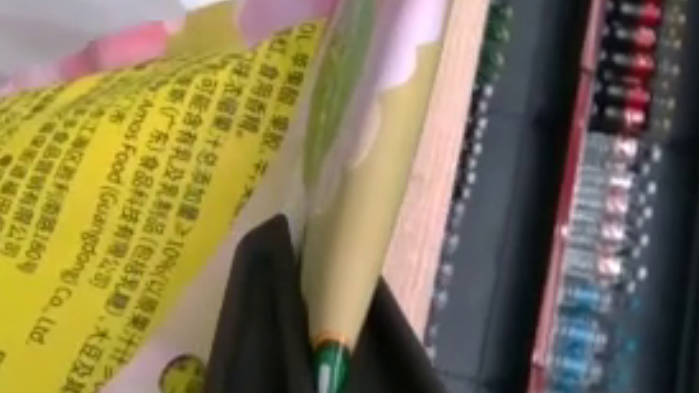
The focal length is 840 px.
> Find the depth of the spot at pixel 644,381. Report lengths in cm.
around 178.2 centimetres
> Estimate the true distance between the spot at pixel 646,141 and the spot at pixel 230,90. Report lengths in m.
around 1.928 metres
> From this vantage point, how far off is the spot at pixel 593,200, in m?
around 1.900 metres
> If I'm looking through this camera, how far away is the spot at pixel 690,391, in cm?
around 174.5 centimetres
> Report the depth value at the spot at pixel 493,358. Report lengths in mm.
around 1820 millimetres
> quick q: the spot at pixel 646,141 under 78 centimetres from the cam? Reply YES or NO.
NO
